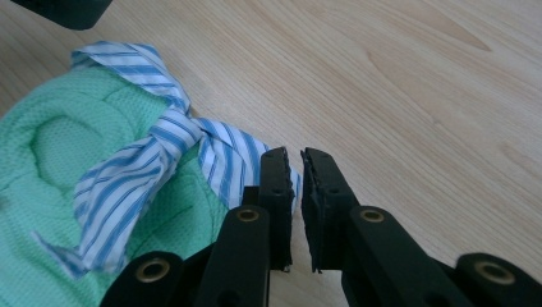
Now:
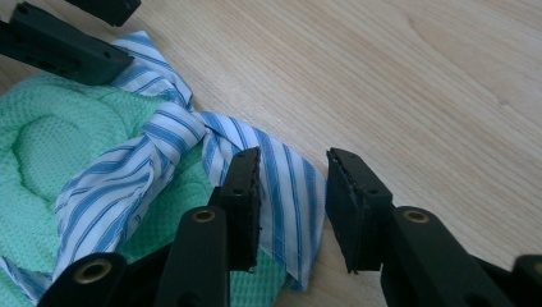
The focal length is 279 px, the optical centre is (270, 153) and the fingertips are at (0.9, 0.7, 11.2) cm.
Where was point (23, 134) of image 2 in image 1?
[38, 133]
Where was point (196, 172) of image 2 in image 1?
[191, 166]
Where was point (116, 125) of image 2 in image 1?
[124, 127]
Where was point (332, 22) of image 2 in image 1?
[307, 52]
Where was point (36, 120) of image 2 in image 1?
[50, 121]
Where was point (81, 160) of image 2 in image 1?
[93, 156]
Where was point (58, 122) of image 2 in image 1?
[69, 123]
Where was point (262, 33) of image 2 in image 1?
[250, 59]
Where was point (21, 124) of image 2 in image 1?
[37, 124]
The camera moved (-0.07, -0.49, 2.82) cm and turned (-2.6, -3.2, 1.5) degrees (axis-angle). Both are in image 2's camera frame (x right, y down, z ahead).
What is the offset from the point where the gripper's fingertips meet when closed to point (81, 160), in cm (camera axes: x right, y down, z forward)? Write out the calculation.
Match in image 1: (93, 156)
Lens distortion: small
Corrected for the turn = (93, 156) rotated by (2.6, 3.2, -1.5) degrees = (114, 148)
Shift in x = 114 - 81 = 33 px
Pixels from centre = 114 - 270 = -156 px
Depth = (focal length × move right - pixels from centre × move ahead) / shift = (279 × (-0.07) - (-156) × 2.82) / 33 = (-19.53 - (-439.92)) / 33 = 420.39 / 33 = 12.7 cm
Right of the camera = (x - centre x) × depth / focal length = (81 - 270) × 12.7 / 279 = -8.6 cm
Down from the camera = (y - centre y) × depth / focal length = (160 - 153) × 12.7 / 279 = 0.3 cm
Offset = (right, down, depth) - fingertips = (-8.6, 0.3, 12.7) - (0.9, 0.7, 11.2) = (-9.5, -0.4, 1.5) cm
Between the fingers? no
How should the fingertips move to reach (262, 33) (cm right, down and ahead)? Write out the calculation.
Match in image 1: (250, 59)
Lens distortion: small
Corrected for the turn = (250, 59) rotated by (2.6, 3.2, -1.5) degrees = (263, 45)
Shift in y = 45 - 33 = 12 px
Pixels from centre = 45 - 153 = -108 px
Depth = (focal length × move down - pixels from centre × move ahead) / shift = (279 × (-0.49) - (-108) × 2.82) / 12 = (-136.71 - (-304.56)) / 12 = 167.85 / 12 = 14.0 cm
Right of the camera = (x - centre x) × depth / focal length = (262 - 270) × 14.0 / 279 = -0.4 cm
Down from the camera = (y - centre y) × depth / focal length = (33 - 153) × 14.0 / 279 = -6.0 cm
Offset = (right, down, depth) - fingertips = (-0.4, -6.0, 14.0) - (0.9, 0.7, 11.2) = (-1.3, -6.7, 2.8) cm
Between the fingers? no
